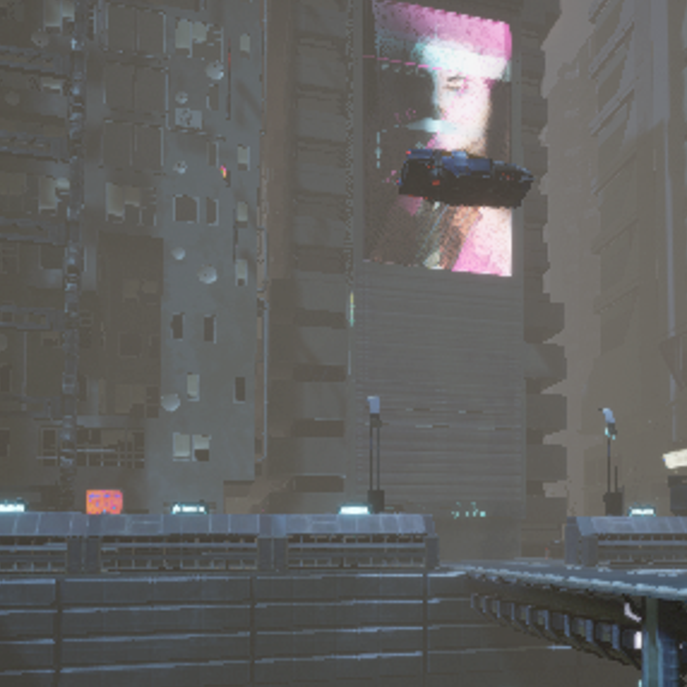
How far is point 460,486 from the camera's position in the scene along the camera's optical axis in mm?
38900

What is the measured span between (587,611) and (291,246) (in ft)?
100

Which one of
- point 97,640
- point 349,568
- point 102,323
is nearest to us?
point 97,640

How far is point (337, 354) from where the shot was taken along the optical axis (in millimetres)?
42895

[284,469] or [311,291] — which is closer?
[284,469]

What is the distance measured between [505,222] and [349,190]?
913 cm

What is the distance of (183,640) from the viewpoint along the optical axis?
25.1 meters

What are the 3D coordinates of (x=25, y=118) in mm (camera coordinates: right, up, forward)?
(-14901, 10174, 42827)

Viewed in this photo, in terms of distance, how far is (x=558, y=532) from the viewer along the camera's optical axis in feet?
140

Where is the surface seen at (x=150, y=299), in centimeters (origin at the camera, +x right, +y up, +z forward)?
(-1021, 190, 4545)

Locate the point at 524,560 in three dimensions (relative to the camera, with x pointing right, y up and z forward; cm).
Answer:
(890, -1069, 3562)

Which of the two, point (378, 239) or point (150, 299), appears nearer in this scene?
point (150, 299)

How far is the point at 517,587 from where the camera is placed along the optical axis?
21.5m

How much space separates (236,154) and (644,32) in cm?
4516

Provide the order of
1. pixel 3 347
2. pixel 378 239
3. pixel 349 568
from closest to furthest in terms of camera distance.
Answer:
pixel 349 568, pixel 3 347, pixel 378 239

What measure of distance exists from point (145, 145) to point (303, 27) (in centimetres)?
1165

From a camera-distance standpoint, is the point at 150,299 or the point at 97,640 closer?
the point at 97,640

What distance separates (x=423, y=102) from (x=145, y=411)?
33.3 metres

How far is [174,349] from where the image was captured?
4024cm

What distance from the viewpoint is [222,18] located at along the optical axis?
4499 cm

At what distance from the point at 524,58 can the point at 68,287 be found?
2958cm

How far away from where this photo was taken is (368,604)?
26109 mm

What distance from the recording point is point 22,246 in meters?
40.5
